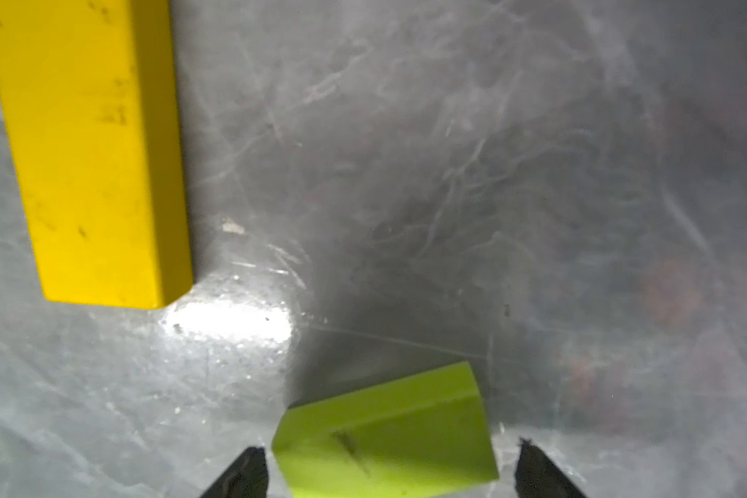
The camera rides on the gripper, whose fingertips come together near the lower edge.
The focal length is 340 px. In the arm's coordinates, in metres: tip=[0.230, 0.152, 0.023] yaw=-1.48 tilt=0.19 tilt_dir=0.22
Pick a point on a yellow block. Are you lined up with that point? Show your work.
Yellow block: at (77, 33)
Spot straight below the gripper: (379, 466)
Gap right in the image ≈ -0.062 m
Gap up in the image ≈ 0.098 m
Image right, in the arm's axes = (cos(yaw), sin(yaw)) = (cos(-1.48), sin(-1.48)) = (0.091, -0.996)
Image up, in the arm's axes = (-sin(yaw), cos(yaw)) = (0.996, 0.091)
Move = gap right × image right + gap up × image up = -0.062 × (0.091, -0.996) + 0.098 × (0.996, 0.091) = (0.092, 0.071) m
Target = tip + move = (0.230, 0.152) + (0.092, 0.071) = (0.322, 0.223) m
Length of the move = √(0.092² + 0.071²) = 0.116 m
Lined up (within 0.02 m)? 0.116 ≥ 0.02, so no
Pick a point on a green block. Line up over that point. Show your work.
Green block: at (388, 445)
Spot straight below the gripper: (379, 466)
Gap right in the image ≈ 0.002 m
Gap up in the image ≈ 0.006 m
Image right, in the arm's axes = (cos(yaw), sin(yaw)) = (cos(-1.48), sin(-1.48)) = (0.091, -0.996)
Image up, in the arm's axes = (-sin(yaw), cos(yaw)) = (0.996, 0.091)
Move = gap right × image right + gap up × image up = 0.002 × (0.091, -0.996) + 0.006 × (0.996, 0.091) = (0.006, -0.001) m
Target = tip + move = (0.230, 0.152) + (0.006, -0.001) = (0.236, 0.151) m
Length of the move = √(0.006² + (-0.001)²) = 0.006 m
Lined up before the move (within 0.02 m)? 0.006 < 0.02, so yes
